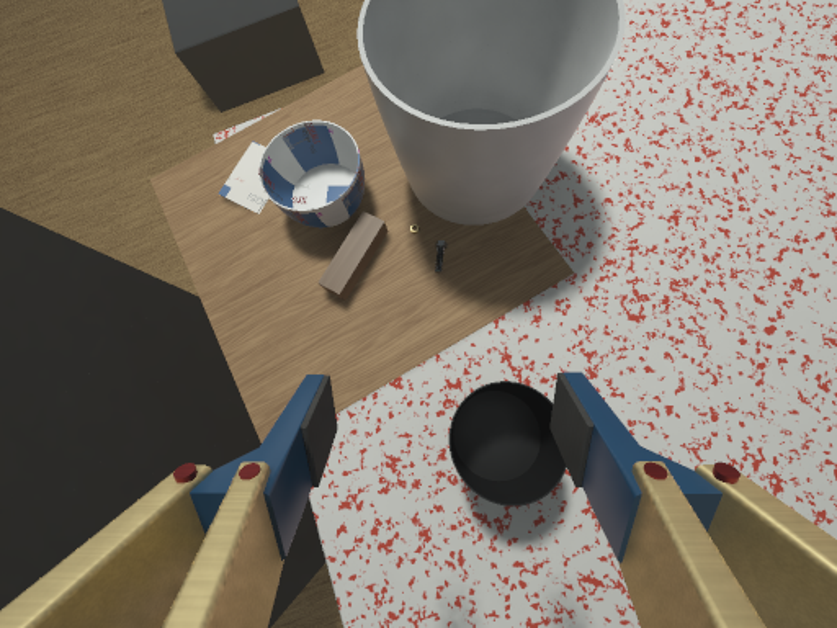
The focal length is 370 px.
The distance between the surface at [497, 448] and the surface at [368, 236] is 26 cm.
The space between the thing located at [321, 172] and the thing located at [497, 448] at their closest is 24 cm.
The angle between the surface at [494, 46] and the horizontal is 83 deg.
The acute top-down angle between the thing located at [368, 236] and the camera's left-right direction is 61 deg.
